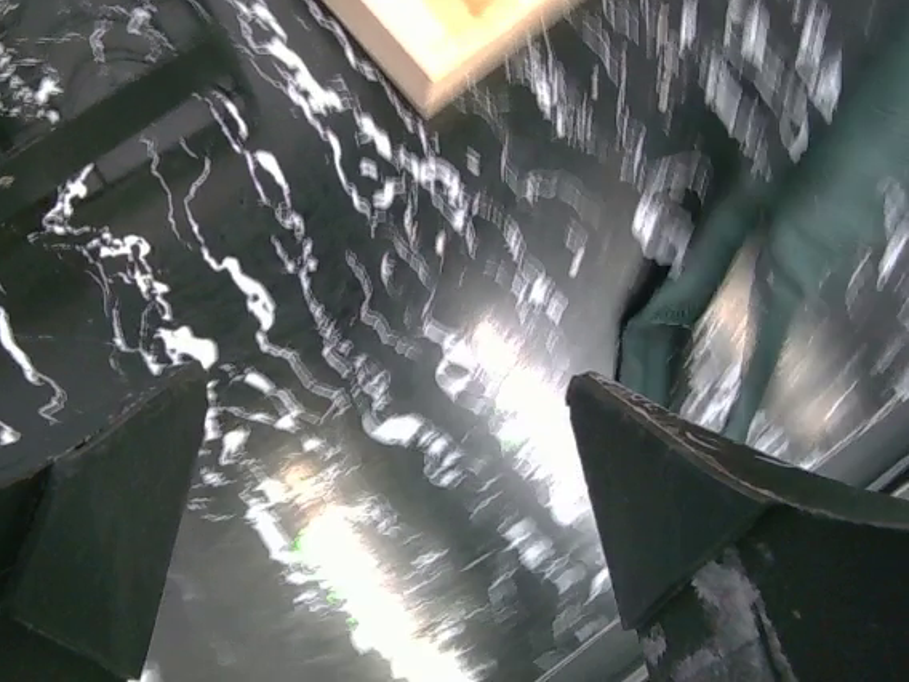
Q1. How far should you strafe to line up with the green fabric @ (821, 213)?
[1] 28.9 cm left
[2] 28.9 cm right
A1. 2

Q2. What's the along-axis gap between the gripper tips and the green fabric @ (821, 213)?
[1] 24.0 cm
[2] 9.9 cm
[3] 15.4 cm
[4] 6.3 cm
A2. 1

